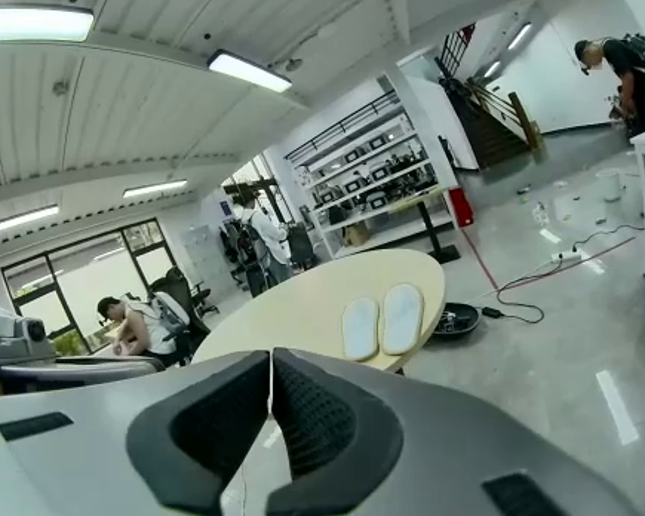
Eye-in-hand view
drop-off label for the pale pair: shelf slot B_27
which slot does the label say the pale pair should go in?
the label says they go in slot B_27.
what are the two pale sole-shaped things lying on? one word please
table
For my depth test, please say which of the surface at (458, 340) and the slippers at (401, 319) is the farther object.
the surface at (458, 340)
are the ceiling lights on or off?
the ceiling lights are on.
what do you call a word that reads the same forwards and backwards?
a palindrome
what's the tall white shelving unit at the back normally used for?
it's used for storing or displaying things.
